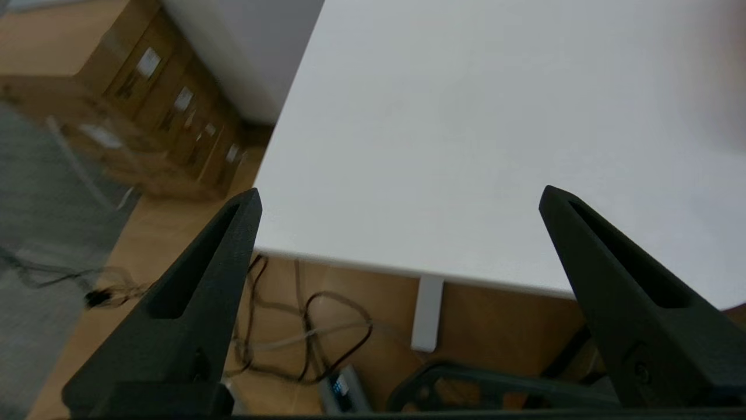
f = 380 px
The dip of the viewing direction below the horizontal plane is 61 degrees.
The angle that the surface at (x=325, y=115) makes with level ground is 0 degrees.
